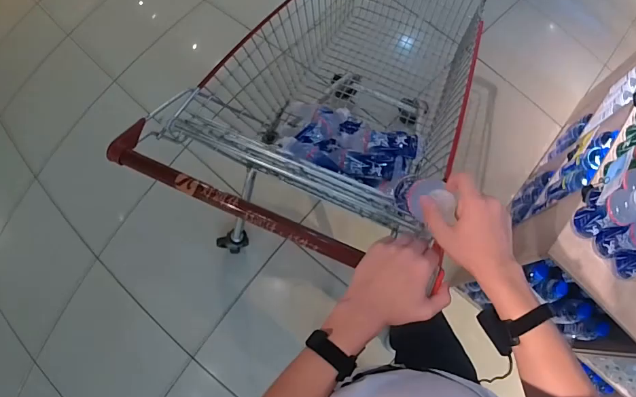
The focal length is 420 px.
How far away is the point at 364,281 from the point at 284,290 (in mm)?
1057

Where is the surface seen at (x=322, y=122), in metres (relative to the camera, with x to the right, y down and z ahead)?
(0.008, -0.194, 1.057)

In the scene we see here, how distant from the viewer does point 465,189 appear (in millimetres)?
507

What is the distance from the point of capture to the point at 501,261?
0.478 meters

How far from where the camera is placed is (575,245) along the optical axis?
29.55 inches

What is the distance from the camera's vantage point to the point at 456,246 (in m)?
0.495

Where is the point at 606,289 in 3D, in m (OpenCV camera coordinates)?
(0.609, 0.182, 0.719)

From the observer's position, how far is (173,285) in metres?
1.510

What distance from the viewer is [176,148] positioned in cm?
159.9

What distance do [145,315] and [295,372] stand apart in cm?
125.8

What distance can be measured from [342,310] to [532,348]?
23.4 cm

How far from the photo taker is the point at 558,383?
1.238ft

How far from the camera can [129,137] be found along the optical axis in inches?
24.82

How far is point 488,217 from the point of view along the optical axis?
1.592 ft

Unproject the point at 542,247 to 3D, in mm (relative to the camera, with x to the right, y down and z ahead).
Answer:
(479, 99, 800)
